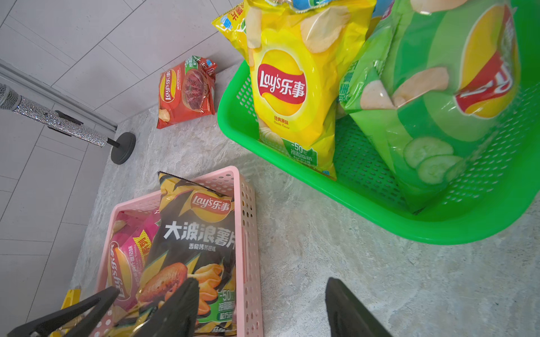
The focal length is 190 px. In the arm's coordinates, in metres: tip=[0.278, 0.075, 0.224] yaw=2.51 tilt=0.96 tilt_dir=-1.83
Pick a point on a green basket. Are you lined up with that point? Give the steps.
Green basket: pixel (484, 200)
Going straight down, the gripper lands at: (333, 273)
Offset right in the image ≈ 0.143 m
Offset up in the image ≈ 0.057 m
Image right, in the arm's axes = (cos(yaw), sin(yaw)) = (cos(2.51), sin(2.51)) = (-0.807, 0.590)
Image up, in the arm's axes = (-sin(yaw), cos(yaw)) = (-0.590, -0.807)
Move = offset right × image right + offset up × image up = 0.143 × (-0.807, 0.590) + 0.057 × (-0.590, -0.807) = (-0.149, 0.038) m
Goal = tip + move = (0.278, 0.075) + (-0.149, 0.038) = (0.129, 0.113) m
Length of the move = √((-0.149)² + 0.038²) = 0.154 m
Lined up (within 0.02 m)? 0.154 ≥ 0.02, so no
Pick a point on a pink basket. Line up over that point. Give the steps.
Pink basket: pixel (225, 180)
Going straight down, the gripper lands at: (333, 273)
Offset right in the image ≈ -0.157 m
Offset up in the image ≈ 0.138 m
Image right, in the arm's axes = (cos(yaw), sin(yaw)) = (cos(2.51), sin(2.51)) = (-0.807, 0.590)
Image up, in the arm's axes = (-sin(yaw), cos(yaw)) = (-0.590, -0.807)
Move = offset right × image right + offset up × image up = -0.157 × (-0.807, 0.590) + 0.138 × (-0.590, -0.807) = (0.045, -0.204) m
Goal = tip + move = (0.278, 0.075) + (0.045, -0.204) = (0.323, -0.129) m
Length of the move = √(0.045² + (-0.204)²) = 0.209 m
Lined up to begin with (within 0.02 m)? 0.209 ≥ 0.02, so no
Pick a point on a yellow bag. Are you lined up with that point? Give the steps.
Yellow bag: pixel (302, 47)
Going straight down, the gripper lands at: (333, 273)
Offset right in the image ≈ 0.024 m, after correcting for the viewing angle (in raw pixels, the point is left of the landing spot)
Offset up in the image ≈ 0.197 m
Image right, in the arm's axes = (cos(yaw), sin(yaw)) = (cos(2.51), sin(2.51)) = (-0.807, 0.590)
Image up, in the arm's axes = (-sin(yaw), cos(yaw)) = (-0.590, -0.807)
Move = offset right × image right + offset up × image up = 0.024 × (-0.807, 0.590) + 0.197 × (-0.590, -0.807) = (-0.136, -0.145) m
Goal = tip + move = (0.278, 0.075) + (-0.136, -0.145) = (0.142, -0.070) m
Length of the move = √((-0.136)² + (-0.145)²) = 0.199 m
Lined up (within 0.02 m)? 0.199 ≥ 0.02, so no
